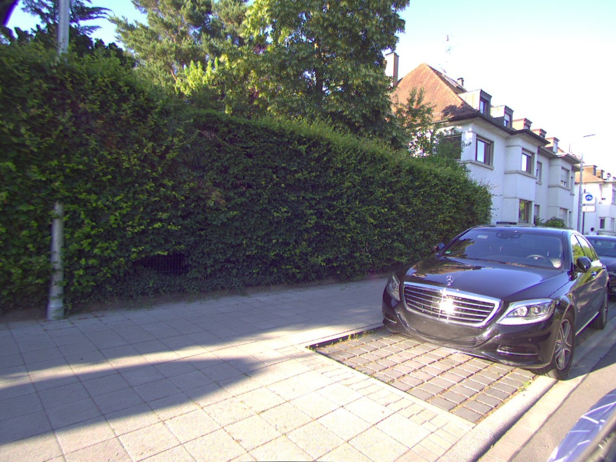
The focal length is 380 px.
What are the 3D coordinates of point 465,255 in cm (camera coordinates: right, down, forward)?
(209, 32, 523)

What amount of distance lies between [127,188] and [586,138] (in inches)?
1078

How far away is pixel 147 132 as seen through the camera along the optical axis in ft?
16.6

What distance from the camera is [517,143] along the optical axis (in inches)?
919

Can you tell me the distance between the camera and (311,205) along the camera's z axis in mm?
7308

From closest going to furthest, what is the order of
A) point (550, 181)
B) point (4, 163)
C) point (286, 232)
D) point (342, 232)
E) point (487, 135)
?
point (4, 163) < point (286, 232) < point (342, 232) < point (487, 135) < point (550, 181)

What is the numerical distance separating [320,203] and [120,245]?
3.74m

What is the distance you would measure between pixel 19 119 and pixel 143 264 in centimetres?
265

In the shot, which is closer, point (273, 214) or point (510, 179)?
point (273, 214)

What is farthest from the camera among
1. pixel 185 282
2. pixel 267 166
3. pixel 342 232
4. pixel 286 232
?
pixel 342 232

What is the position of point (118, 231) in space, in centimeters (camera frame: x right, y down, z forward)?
(-254, 1, 497)

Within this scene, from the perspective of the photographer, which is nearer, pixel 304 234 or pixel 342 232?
pixel 304 234

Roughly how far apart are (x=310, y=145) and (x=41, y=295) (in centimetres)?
484

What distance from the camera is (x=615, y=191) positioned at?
1718 inches

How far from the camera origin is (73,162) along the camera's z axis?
14.9 feet

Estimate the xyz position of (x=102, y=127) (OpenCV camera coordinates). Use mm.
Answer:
(-2590, -1255, 4660)

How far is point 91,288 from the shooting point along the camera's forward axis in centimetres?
482

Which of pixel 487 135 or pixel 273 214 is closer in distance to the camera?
pixel 273 214

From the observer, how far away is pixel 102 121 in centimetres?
466

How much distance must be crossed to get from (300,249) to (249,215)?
136 cm

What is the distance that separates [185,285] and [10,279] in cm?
225

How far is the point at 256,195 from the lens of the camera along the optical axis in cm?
645

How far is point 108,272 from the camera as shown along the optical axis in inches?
196
